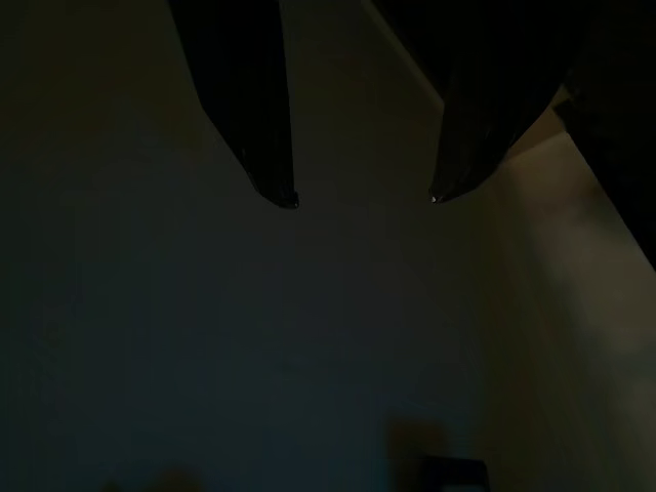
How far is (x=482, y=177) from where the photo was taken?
0.092 m

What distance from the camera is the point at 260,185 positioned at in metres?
0.095

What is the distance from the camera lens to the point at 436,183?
0.108 m
